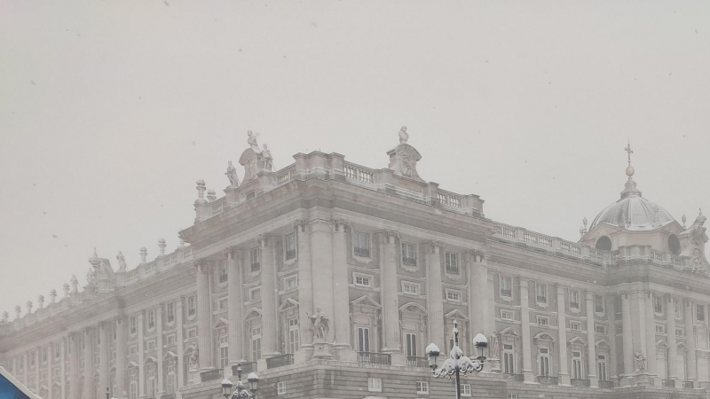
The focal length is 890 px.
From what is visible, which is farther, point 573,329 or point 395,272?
point 573,329

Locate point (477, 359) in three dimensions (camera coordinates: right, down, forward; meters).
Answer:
(3.60, 4.70, 26.23)

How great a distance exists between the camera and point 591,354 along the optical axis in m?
62.5

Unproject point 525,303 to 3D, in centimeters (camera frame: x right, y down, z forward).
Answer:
(1121, 684, 5872)

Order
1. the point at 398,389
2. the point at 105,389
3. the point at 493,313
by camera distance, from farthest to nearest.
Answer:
the point at 105,389
the point at 493,313
the point at 398,389

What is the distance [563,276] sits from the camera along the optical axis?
61.7m

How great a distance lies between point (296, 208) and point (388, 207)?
5.17m

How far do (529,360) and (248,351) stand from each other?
19457 mm

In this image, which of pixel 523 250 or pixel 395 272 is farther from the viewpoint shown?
pixel 523 250

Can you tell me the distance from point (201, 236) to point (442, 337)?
15.2 metres

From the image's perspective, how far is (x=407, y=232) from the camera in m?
48.5

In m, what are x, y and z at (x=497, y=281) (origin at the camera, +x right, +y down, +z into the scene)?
(9.12, 5.26, 57.31)

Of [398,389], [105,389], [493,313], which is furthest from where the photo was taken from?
[105,389]

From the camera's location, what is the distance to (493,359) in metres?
51.8

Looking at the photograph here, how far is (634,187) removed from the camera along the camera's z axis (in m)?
74.6

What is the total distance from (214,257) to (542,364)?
23.3 meters

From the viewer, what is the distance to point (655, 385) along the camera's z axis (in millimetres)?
61844

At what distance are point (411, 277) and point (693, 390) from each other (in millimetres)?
29113

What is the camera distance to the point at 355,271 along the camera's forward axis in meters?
46.2

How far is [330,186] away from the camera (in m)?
45.1

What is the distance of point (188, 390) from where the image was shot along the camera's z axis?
51.2m

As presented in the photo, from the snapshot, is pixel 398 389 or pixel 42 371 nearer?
pixel 398 389

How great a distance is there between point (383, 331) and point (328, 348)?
14.1 ft
